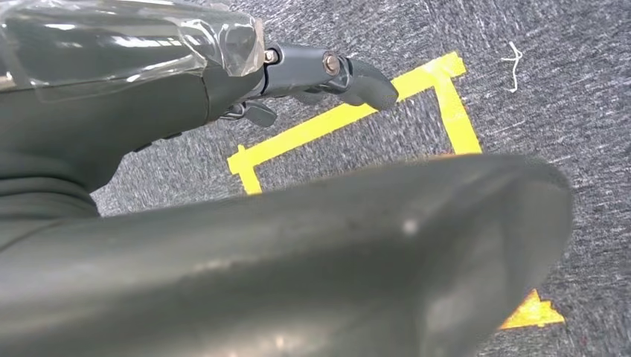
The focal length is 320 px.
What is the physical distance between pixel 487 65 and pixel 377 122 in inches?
7.57

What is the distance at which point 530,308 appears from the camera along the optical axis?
21.78 inches

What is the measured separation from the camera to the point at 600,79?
1.500ft

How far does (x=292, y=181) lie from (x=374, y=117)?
209 millimetres

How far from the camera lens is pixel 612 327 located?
0.516 m

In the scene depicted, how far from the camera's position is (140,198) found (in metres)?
0.825

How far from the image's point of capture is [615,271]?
0.499 m

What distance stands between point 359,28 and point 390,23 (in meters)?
0.053

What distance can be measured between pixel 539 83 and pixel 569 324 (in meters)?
0.405

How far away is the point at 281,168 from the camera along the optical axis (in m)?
0.665

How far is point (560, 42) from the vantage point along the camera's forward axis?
46.5 cm

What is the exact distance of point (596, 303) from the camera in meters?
0.516

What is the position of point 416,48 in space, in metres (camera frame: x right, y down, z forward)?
(0.166, -0.222, 0.533)

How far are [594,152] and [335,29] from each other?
1.501 feet

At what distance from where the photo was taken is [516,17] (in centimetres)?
47.7

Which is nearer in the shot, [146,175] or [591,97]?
[591,97]

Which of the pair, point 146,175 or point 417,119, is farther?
point 146,175

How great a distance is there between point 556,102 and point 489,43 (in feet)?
0.444

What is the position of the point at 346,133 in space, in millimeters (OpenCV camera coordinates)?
(56, -90, 604)

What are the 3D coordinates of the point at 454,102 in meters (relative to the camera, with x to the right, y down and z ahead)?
(0.228, -0.132, 0.530)

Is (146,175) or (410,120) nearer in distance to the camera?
(410,120)
